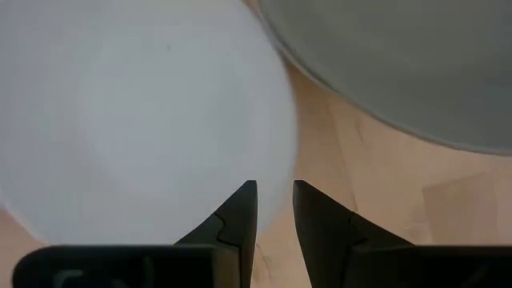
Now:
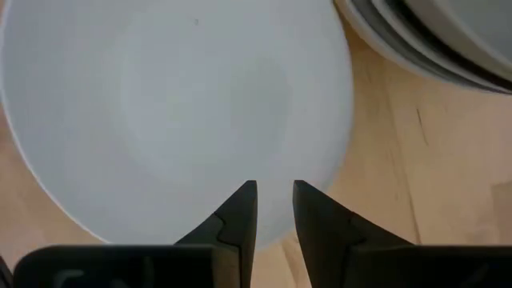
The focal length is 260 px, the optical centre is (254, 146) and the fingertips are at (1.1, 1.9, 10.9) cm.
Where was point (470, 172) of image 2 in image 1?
[403, 176]
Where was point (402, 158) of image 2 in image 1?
[345, 163]
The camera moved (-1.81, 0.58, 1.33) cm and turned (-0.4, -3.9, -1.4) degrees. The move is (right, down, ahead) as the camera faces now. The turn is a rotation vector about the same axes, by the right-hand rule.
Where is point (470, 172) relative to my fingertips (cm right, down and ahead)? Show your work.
Same point in image 1: (403, 176)
Lens distortion: small
Without the rotation = (403, 176) rotated by (0.4, 3.9, 1.4) degrees = (427, 179)
Shift in x = 427 - 470 = -43 px
Pixels from centre = 427 - 254 = 173 px
Depth = (focal length * move right - pixels from centre * move ahead) / shift = (260 * (-1.81) - 173 * 1.33) / (-43) = (-470.6 - 230.09) / (-43) = -700.69 / (-43) = 16.3 cm
Right of the camera: about 13.7 cm
Down from the camera: about 1.7 cm
Offset = (right, down, depth) - fingertips = (13.7, 1.7, 16.3) - (1.1, 1.9, 10.9) = (12.6, -0.2, 5.4) cm
Between the fingers? no
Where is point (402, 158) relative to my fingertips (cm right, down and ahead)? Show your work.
Same point in image 1: (345, 163)
Lens distortion: small
Without the rotation = (345, 163) rotated by (0.4, 3.9, 1.4) degrees = (365, 164)
Shift in x = 365 - 402 = -37 px
Pixels from centre = 365 - 254 = 111 px
Depth = (focal length * move right - pixels from centre * move ahead) / shift = (260 * (-1.81) - 111 * 1.33) / (-37) = (-470.6 - 147.63) / (-37) = -618.23 / (-37) = 16.7 cm
Right of the camera = (x - centre x) * depth / focal length = (402 - 254) * 16.7 / 260 = 9.5 cm
Down from the camera = (y - centre y) * depth / focal length = (158 - 146) * 16.7 / 260 = 0.8 cm
Offset = (right, down, depth) - fingertips = (9.5, 0.8, 16.7) - (1.1, 1.9, 10.9) = (8.4, -1.1, 5.8) cm
Between the fingers? no
